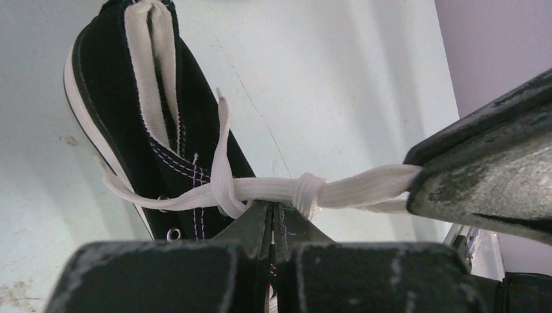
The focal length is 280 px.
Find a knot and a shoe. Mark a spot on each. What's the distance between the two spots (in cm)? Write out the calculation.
Knot: pixel (311, 182), depth ≈ 10.2 cm
Shoe: pixel (142, 102), depth ≈ 11.1 cm
Gap across the image ≈ 7.3 cm
Depth gap = 11.1 - 10.2 = 0.9 cm
Straight-line distance = sqrt(gap across the image^2 + depth gap^2) = sqrt(7.3^2 + 0.9^2) = 7.4 cm
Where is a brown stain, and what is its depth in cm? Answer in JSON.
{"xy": [14, 297], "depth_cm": 12.1}
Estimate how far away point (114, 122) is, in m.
0.12
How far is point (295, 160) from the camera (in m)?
0.23
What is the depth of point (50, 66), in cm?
13.2
